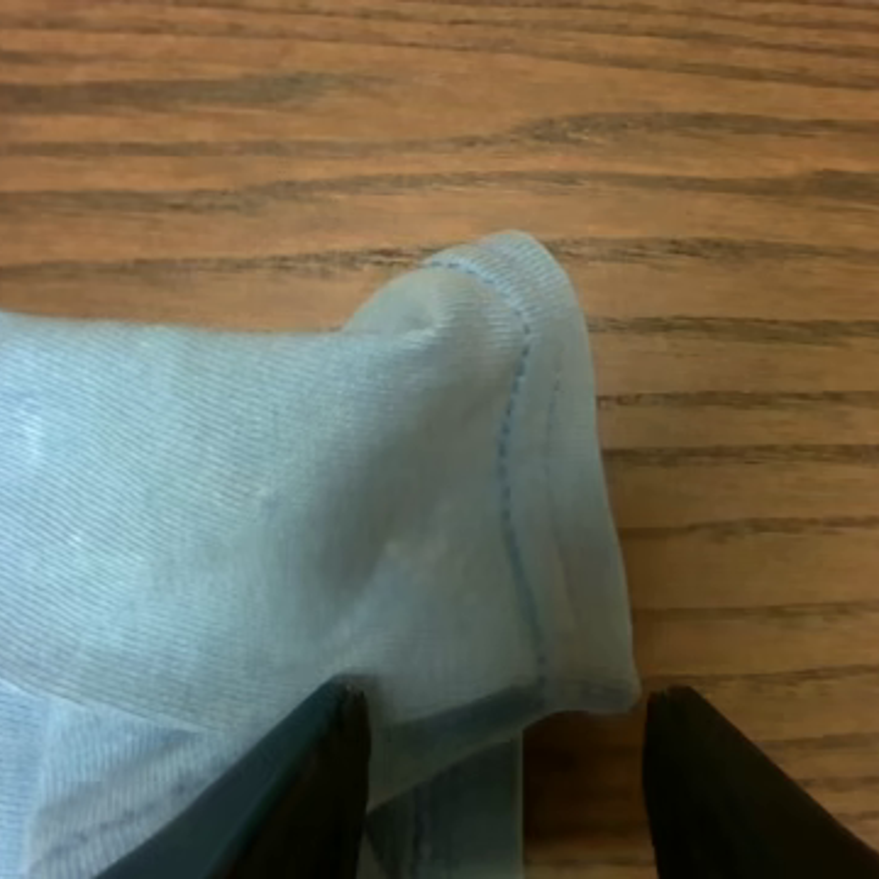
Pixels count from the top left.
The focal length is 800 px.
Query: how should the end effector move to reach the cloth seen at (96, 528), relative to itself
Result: left by 5.5 cm, up by 1.6 cm, forward by 1.9 cm
